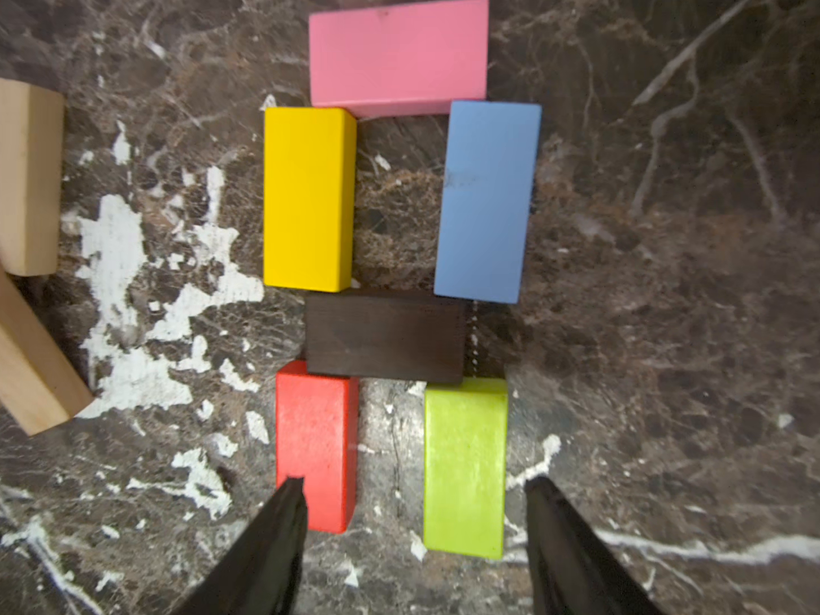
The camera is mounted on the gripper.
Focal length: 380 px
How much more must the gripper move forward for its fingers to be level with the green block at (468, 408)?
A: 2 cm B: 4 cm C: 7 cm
B
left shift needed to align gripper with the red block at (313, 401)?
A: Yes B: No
A
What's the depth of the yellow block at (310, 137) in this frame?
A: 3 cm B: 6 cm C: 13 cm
C
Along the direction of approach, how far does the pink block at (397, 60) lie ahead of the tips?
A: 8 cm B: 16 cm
A
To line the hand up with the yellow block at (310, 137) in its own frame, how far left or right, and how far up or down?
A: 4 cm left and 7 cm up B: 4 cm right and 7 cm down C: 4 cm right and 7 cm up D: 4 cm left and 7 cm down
A
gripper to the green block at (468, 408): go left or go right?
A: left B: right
B
